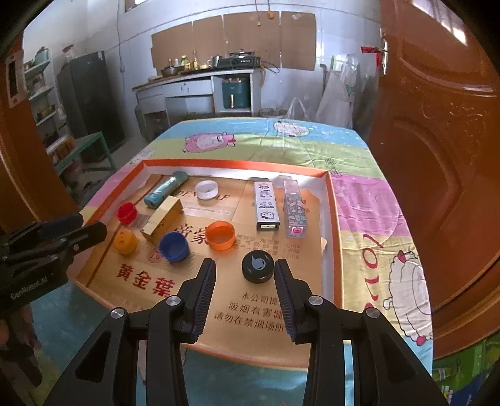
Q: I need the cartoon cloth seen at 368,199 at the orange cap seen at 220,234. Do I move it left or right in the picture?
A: left
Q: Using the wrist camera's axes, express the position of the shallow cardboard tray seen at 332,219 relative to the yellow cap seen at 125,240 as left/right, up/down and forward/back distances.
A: right 23.0 centimetres, then up 2.5 centimetres, then back 0.1 centimetres
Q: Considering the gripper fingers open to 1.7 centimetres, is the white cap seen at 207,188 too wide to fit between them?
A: yes
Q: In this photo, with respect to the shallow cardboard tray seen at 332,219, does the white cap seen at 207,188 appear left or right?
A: left
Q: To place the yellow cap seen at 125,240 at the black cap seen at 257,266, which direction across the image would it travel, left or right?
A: right
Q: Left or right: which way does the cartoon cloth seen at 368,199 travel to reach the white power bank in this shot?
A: left
